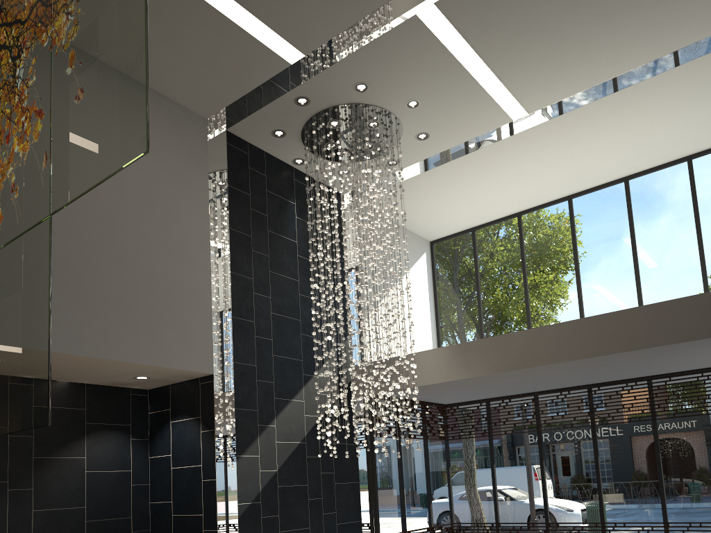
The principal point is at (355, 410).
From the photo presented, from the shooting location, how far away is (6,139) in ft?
5.94

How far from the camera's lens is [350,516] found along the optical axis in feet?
27.9

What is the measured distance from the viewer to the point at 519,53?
6.41 meters

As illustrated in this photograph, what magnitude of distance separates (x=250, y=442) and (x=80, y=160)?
5.79 metres

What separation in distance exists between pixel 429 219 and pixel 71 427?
675 cm

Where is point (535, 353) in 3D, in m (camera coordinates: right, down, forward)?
(2.28, -0.72, 7.57)

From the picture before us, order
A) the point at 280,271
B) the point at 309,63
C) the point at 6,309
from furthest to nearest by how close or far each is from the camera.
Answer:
1. the point at 280,271
2. the point at 309,63
3. the point at 6,309

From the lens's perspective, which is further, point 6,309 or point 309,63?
point 309,63

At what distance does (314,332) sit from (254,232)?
1.60 meters

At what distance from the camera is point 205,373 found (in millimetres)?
6829

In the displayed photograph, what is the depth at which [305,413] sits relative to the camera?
8.03 meters

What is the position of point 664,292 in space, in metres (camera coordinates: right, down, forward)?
(4.56, -1.74, 8.83)

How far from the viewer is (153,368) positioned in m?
6.37

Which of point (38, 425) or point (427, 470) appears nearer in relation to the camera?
point (38, 425)

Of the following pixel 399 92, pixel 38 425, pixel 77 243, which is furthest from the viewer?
pixel 399 92

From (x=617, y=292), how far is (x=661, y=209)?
1317 mm

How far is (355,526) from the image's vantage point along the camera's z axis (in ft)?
28.2

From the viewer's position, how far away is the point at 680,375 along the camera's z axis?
337 inches

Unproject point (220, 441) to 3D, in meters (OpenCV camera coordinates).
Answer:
(-1.54, 0.36, 6.83)

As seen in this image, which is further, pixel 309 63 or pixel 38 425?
pixel 309 63

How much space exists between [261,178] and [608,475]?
6640mm

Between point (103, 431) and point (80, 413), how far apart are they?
332 millimetres

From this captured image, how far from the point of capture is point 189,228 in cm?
684
